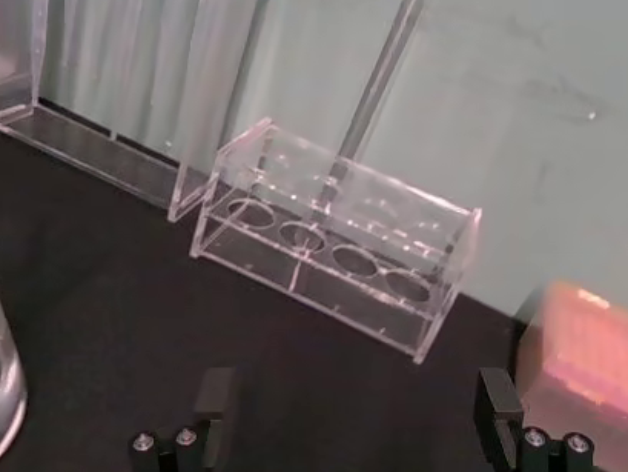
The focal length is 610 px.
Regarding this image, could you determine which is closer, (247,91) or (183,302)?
(183,302)

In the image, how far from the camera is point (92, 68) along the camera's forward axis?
452mm

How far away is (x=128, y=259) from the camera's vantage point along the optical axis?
35.8cm

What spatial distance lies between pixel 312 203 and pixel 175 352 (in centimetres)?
14.8

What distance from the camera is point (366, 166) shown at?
0.41 meters

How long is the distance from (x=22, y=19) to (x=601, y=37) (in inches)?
14.51

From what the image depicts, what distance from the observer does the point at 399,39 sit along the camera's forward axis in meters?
0.37

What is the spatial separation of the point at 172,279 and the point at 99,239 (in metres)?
0.05

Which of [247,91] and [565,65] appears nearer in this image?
[565,65]

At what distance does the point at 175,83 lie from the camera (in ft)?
1.43

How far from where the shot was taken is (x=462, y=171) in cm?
39.6

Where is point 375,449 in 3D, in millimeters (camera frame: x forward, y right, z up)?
(311, 31, -107)

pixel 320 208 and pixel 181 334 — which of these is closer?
pixel 181 334

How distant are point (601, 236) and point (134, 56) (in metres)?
0.34

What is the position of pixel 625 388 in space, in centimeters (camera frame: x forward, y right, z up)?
(31.6, 16.3, -7.9)

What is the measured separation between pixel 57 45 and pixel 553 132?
36.1 centimetres

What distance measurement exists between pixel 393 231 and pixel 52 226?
0.711 ft

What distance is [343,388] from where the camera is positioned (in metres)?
0.33

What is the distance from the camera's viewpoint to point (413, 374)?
13.96 inches

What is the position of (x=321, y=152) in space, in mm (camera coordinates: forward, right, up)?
(411, 5, 57)

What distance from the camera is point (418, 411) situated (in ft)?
1.10
